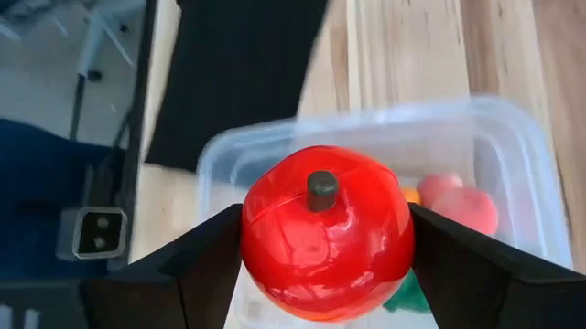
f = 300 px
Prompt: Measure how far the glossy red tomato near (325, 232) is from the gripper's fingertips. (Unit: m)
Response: 0.031 m.

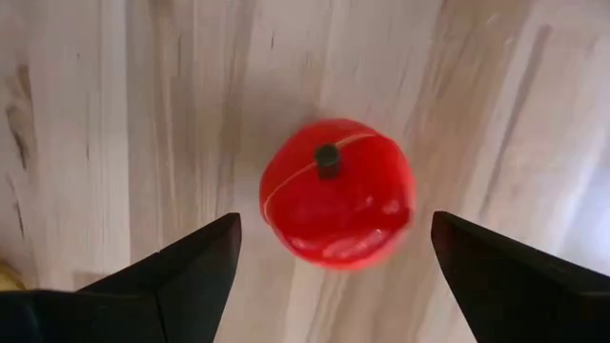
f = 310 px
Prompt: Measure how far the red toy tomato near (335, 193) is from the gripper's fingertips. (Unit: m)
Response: 0.017 m.

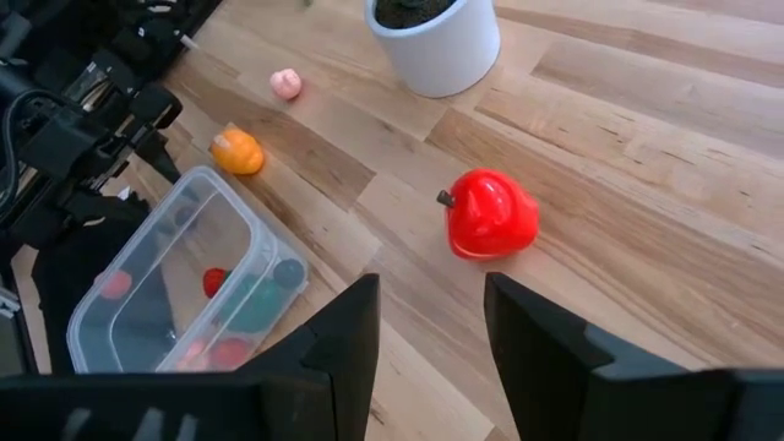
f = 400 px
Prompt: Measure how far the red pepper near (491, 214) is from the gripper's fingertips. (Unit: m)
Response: 0.137 m.

